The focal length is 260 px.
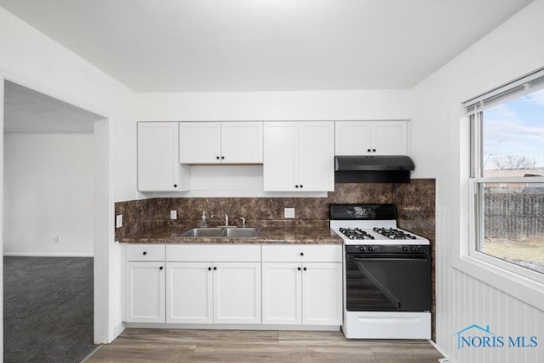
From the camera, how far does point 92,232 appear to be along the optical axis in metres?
4.93

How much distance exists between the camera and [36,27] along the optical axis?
1714 millimetres

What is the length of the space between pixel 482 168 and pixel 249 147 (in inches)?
80.9

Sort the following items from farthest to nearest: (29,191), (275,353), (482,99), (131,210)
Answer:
1. (29,191)
2. (131,210)
3. (275,353)
4. (482,99)

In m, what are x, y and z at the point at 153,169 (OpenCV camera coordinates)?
(-1.29, -0.13, 2.89)

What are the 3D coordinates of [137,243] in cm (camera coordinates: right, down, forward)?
(-129, 59, 254)

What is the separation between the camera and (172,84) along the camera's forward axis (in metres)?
2.69

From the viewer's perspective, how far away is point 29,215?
4960mm

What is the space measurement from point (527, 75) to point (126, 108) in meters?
3.24

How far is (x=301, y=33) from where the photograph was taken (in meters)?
1.77

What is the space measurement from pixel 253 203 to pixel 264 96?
4.06 ft

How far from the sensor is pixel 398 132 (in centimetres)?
285

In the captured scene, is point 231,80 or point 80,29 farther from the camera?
point 231,80

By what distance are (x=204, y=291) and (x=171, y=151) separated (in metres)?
1.50

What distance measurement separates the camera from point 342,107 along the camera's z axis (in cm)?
287

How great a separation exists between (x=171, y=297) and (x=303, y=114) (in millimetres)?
2268

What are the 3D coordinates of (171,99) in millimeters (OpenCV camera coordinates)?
(-1114, -910, 2923)

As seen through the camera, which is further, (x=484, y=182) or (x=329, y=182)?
(x=329, y=182)

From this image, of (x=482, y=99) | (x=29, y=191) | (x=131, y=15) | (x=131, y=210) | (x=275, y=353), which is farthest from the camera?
(x=29, y=191)

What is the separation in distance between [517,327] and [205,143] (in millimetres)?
2850

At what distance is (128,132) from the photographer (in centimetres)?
275

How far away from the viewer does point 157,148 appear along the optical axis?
290 cm

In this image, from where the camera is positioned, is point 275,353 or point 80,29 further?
point 275,353
